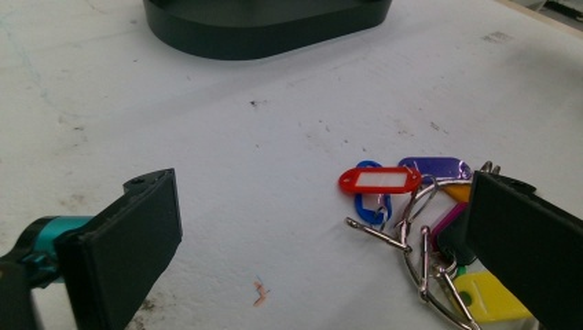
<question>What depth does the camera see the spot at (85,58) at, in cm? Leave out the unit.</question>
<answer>23.1</answer>
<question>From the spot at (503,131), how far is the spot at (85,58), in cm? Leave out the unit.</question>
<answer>34.5</answer>
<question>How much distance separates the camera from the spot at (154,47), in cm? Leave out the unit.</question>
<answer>25.5</answer>
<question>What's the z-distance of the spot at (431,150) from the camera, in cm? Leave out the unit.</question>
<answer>22.0</answer>
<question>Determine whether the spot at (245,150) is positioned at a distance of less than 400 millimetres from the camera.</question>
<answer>Yep</answer>
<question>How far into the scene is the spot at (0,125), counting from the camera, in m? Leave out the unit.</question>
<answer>0.179</answer>
